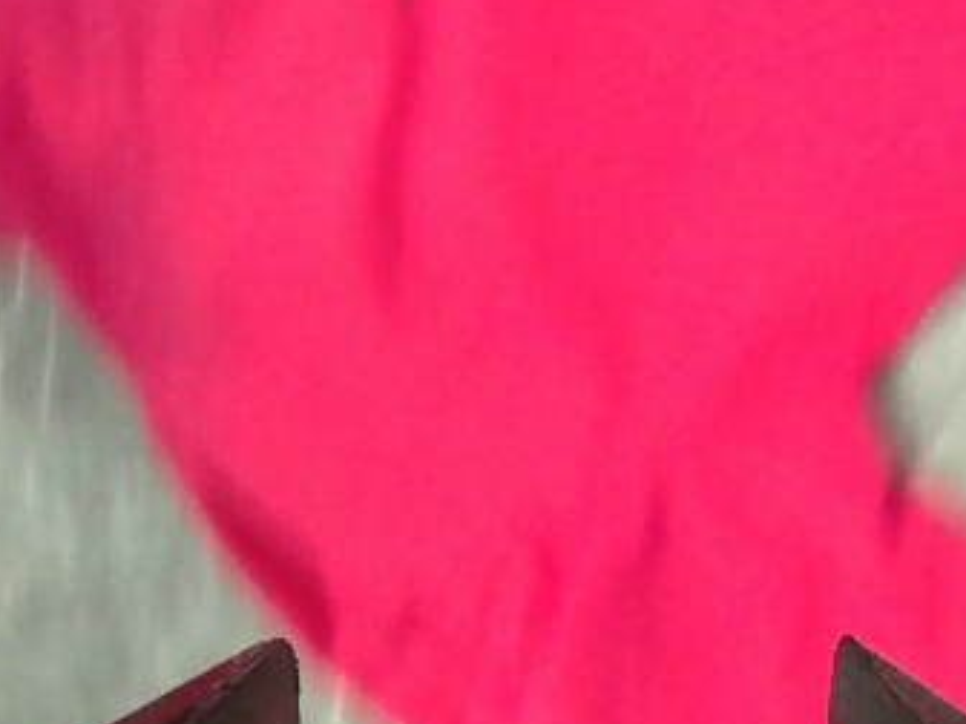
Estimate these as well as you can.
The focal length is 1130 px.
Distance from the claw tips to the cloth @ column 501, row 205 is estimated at 8.2 inches.
